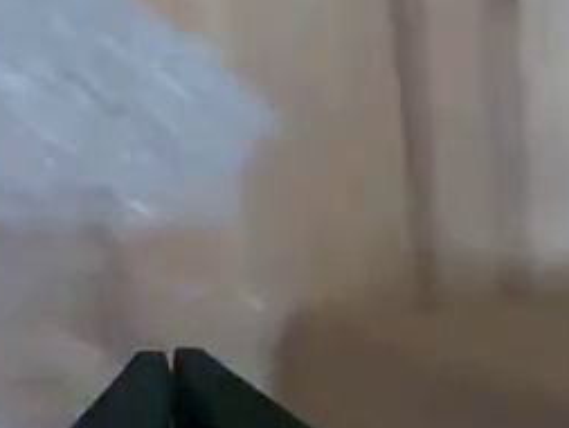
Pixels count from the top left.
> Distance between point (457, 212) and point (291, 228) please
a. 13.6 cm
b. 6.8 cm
b.
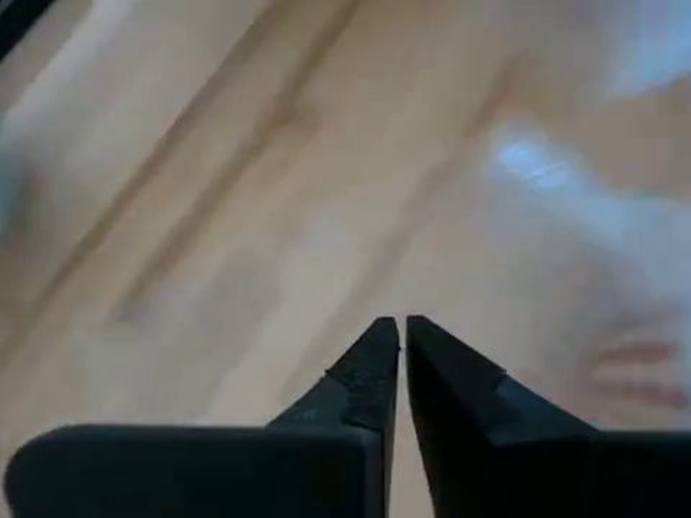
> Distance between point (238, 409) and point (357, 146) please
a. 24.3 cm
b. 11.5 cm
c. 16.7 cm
c.
